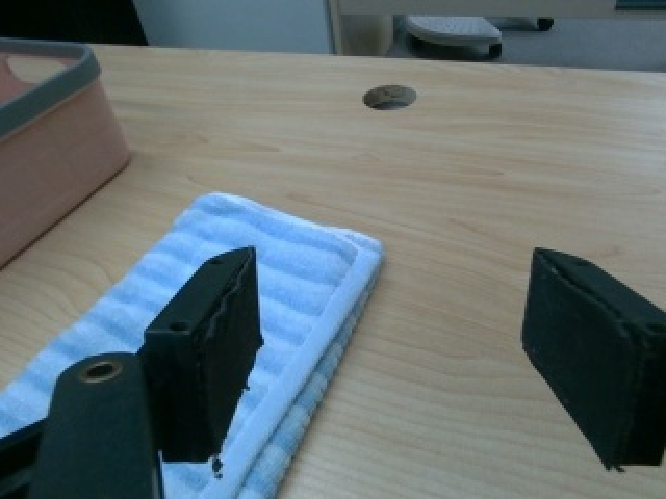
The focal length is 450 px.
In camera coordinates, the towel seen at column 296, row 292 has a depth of 24 centimetres.
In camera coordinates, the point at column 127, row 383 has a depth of 6 centimetres.
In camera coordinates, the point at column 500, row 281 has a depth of 25 centimetres.
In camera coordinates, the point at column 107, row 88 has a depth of 51 centimetres.
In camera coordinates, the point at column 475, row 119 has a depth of 37 centimetres.
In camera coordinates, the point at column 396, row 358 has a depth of 22 centimetres.
